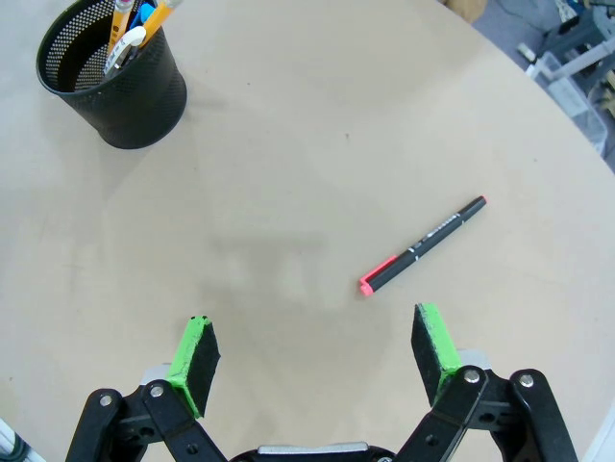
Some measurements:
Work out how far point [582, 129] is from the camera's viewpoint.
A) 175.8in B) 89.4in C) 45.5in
C

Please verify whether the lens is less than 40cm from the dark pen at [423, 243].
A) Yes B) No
A

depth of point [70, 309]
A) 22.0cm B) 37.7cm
A

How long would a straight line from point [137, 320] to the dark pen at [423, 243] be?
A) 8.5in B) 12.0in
A

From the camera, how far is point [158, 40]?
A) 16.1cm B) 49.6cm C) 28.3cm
A

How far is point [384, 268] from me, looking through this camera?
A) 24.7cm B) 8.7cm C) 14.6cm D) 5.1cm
A

